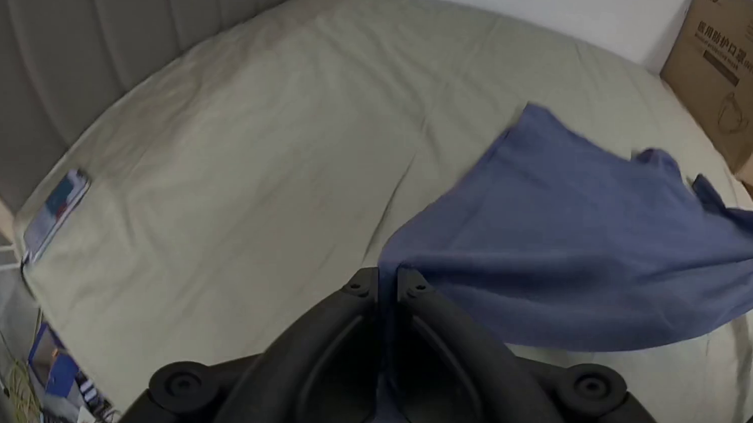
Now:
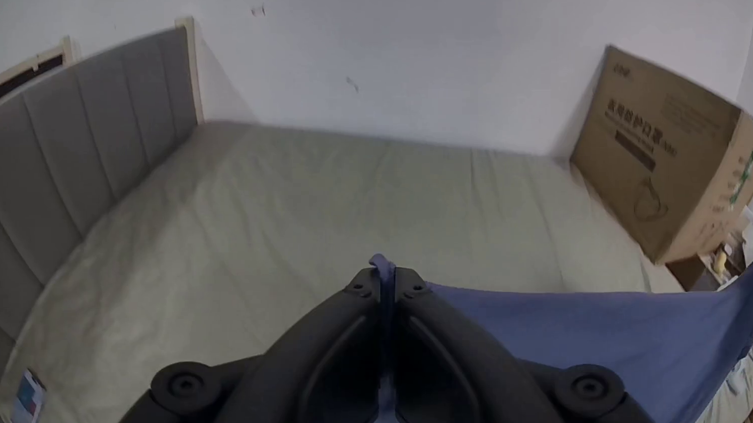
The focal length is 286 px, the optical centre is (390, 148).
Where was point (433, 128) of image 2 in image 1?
[538, 12]
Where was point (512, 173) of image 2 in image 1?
[611, 63]
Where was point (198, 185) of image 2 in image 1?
[315, 18]
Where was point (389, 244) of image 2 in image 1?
[515, 72]
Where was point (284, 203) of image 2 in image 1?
[409, 32]
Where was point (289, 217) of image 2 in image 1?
[416, 40]
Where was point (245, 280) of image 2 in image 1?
[377, 73]
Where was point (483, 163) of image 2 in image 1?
[585, 49]
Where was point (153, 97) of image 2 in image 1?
out of view
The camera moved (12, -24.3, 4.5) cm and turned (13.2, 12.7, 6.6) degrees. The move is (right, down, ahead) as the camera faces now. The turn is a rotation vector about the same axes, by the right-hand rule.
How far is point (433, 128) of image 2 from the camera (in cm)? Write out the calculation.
Match in image 1: (538, 12)
Lens distortion: too large to triangulate
Depth ≈ 100.5 cm
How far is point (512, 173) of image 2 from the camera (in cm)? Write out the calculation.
Match in image 1: (611, 63)
Lens distortion: too large to triangulate
Depth ≈ 88.3 cm
